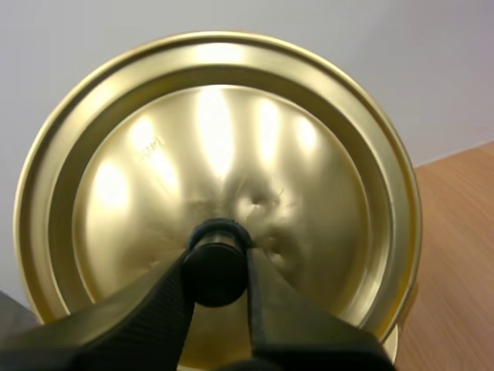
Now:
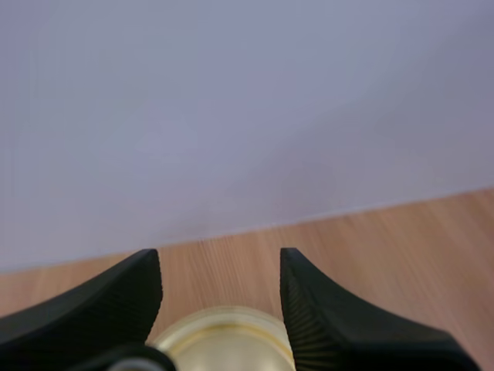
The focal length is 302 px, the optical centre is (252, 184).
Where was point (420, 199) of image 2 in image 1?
[476, 150]
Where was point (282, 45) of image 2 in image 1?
[280, 26]
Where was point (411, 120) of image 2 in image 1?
[419, 65]
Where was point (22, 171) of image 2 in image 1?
hidden
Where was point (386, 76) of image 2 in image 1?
[372, 29]
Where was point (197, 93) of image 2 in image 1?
hidden
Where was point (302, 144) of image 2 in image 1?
hidden
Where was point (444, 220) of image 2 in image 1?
out of view
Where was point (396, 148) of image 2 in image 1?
[417, 95]
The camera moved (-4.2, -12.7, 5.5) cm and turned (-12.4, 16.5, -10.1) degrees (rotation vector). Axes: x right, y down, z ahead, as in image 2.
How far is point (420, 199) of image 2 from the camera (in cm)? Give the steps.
Match in image 1: (476, 150)
Lens distortion: small
With the camera's turn undone = (476, 150) rotated by (12.4, -16.5, 10.1) degrees = (375, 120)
Disparity in y = 120 - 199 = -79 px
Pixels from centre = 120 - 184 = -64 px
Depth = (focal length * move down - pixels from centre * move ahead) / disparity = (302 * (-12.7) - (-64) * 5.5) / (-79) = (-3835.4 - (-352)) / (-79) = -3483.4 / (-79) = 44.1 cm
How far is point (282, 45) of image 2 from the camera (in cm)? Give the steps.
Match in image 1: (280, 26)
Lens distortion: small
With the camera's turn undone = (280, 26) rotated by (12.4, -16.5, 10.1) degrees = (228, -69)
Disparity in y = -69 - 45 = -114 px
Pixels from centre = -69 - 184 = -253 px
Depth = (focal length * move down - pixels from centre * move ahead) / disparity = (302 * (-12.7) - (-253) * 5.5) / (-114) = (-3835.4 - (-1391.5)) / (-114) = -2443.9 / (-114) = 21.4 cm
